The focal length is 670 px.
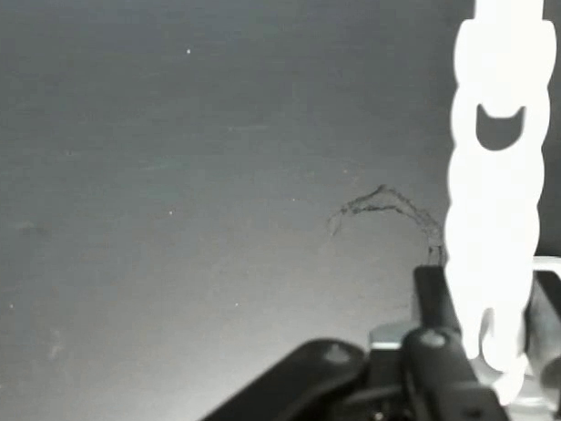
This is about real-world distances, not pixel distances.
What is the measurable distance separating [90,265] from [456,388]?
0.803 feet

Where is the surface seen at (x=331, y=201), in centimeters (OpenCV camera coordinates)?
(2.3, -0.4, 30.1)

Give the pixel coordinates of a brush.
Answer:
(498, 180)

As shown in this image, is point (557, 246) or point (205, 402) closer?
point (557, 246)

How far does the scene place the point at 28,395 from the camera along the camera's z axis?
13.56 inches

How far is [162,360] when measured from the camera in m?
0.334

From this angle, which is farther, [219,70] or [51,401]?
[51,401]

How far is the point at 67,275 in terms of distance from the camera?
32.0 centimetres

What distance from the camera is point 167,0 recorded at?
0.906 ft

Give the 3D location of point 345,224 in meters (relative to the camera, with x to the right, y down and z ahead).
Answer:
(0.030, 0.006, 0.305)

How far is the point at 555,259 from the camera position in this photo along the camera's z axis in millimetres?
298

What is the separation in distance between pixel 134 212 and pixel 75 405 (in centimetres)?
10.9

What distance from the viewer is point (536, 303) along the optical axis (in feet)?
0.499

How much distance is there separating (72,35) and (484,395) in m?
0.238

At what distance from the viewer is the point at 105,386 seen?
341mm

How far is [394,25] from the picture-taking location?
273 millimetres

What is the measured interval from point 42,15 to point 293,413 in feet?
0.750

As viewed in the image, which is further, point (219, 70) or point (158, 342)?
point (158, 342)
